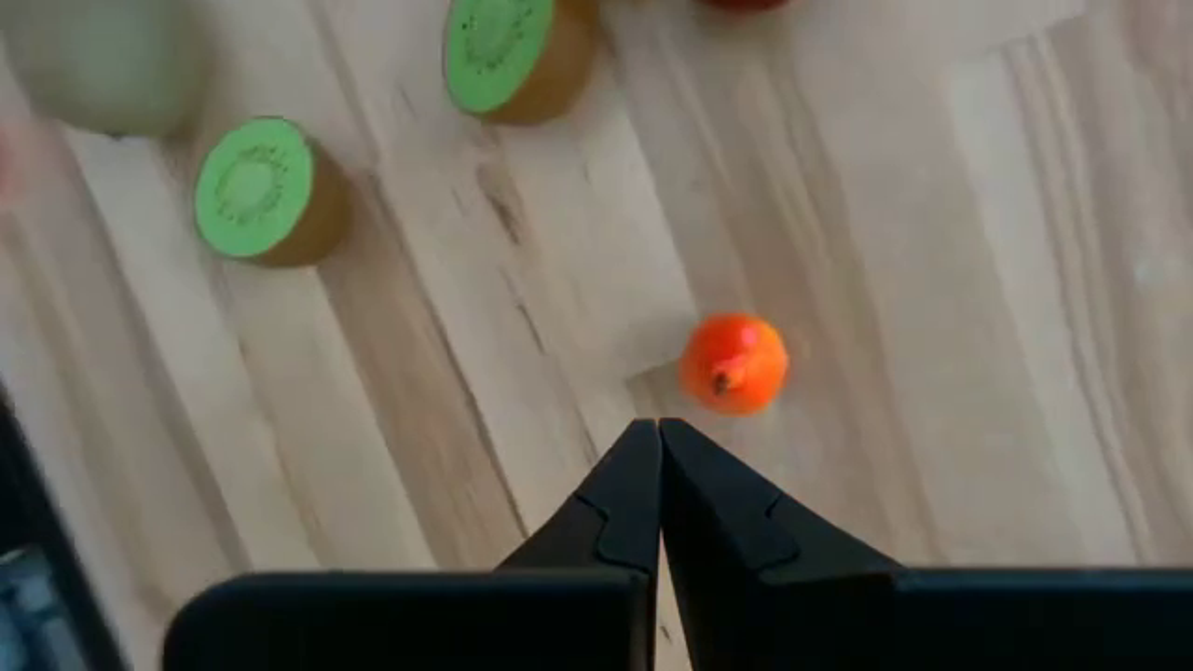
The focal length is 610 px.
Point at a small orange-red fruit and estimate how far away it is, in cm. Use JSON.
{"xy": [731, 364], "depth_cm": 17.3}
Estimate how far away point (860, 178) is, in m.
0.180
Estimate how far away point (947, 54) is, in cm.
17.0
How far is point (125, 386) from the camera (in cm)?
25.8
